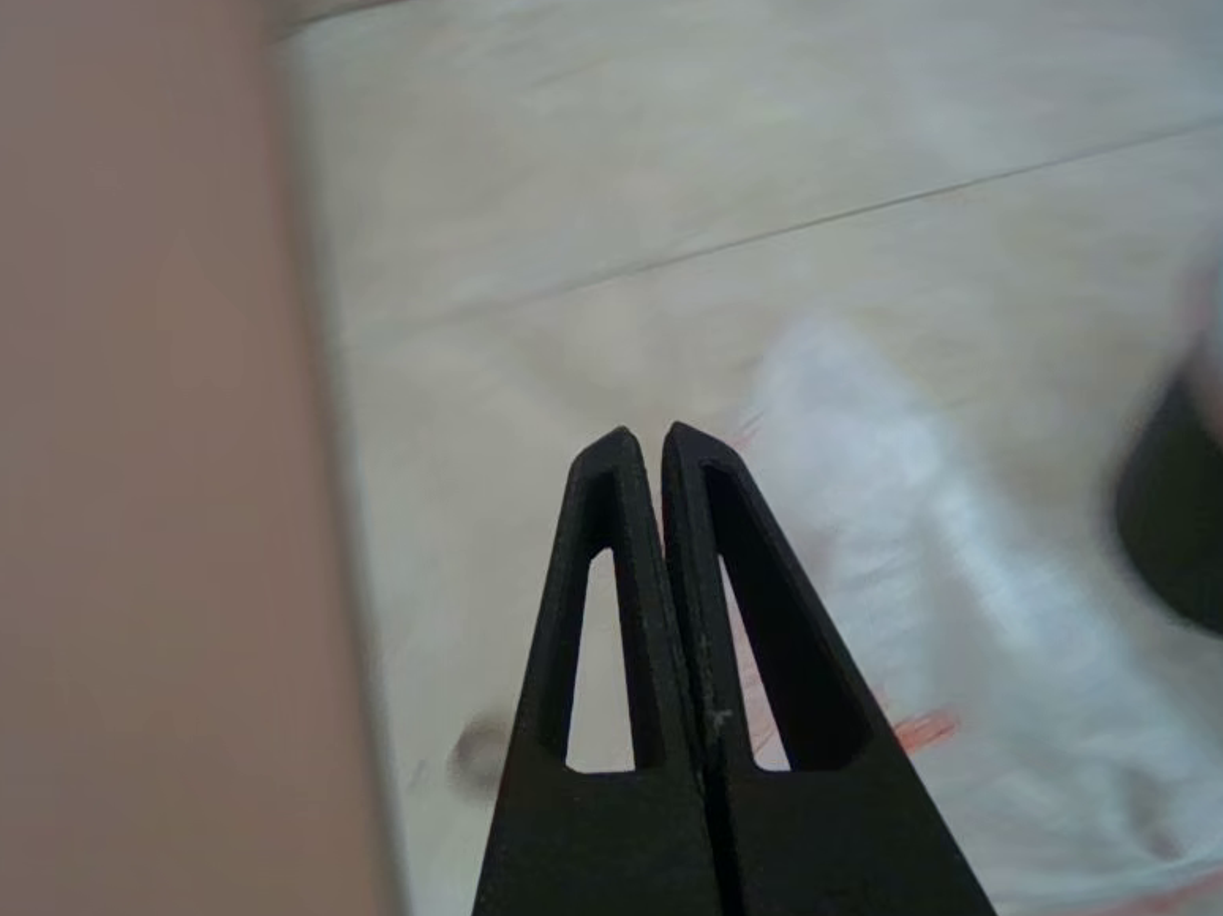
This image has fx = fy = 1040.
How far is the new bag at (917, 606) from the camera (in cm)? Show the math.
True span ≈ 40.4 cm
Opposite edges: (747, 410), (1176, 903)
Span in pixels = √((1176 - 747)² + (903 - 410)²) = 654 px
Depth = focal length × true span / span in pixels = 1040 × 40.4 / 654 = 64.2 cm
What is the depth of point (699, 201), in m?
1.037
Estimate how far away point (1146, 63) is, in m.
1.060
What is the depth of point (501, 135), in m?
1.100
